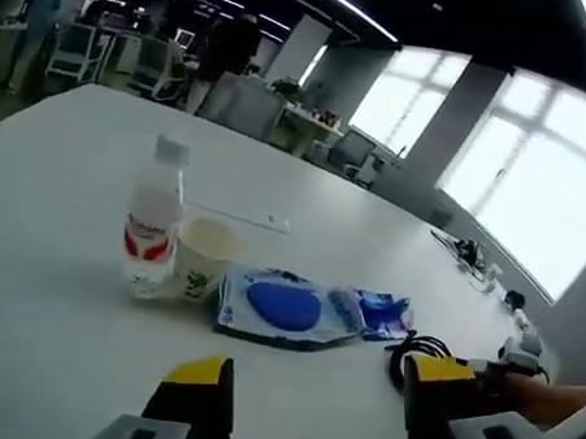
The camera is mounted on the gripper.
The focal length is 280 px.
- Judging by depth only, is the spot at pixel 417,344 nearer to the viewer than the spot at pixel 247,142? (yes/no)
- yes
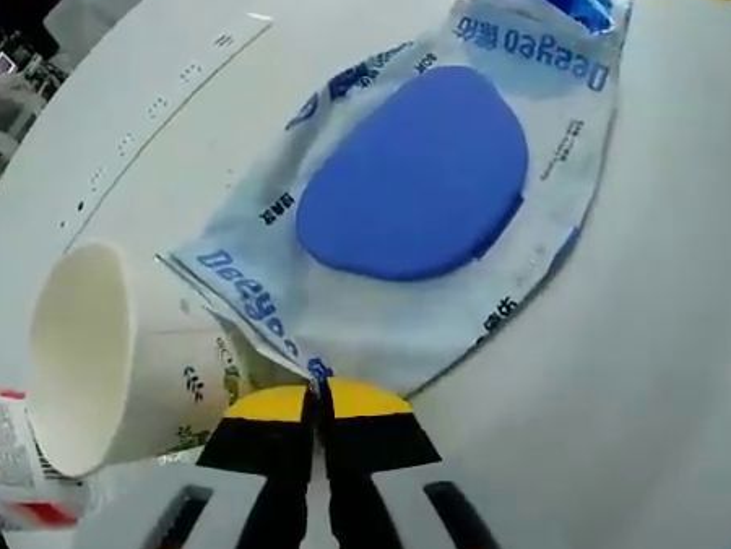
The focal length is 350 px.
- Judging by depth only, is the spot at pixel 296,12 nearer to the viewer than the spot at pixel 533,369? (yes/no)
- no
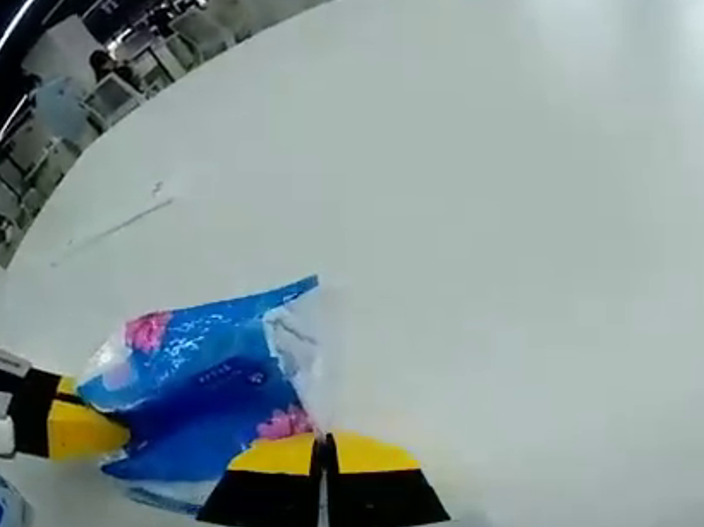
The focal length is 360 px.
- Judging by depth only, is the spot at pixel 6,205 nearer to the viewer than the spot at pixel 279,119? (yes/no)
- no
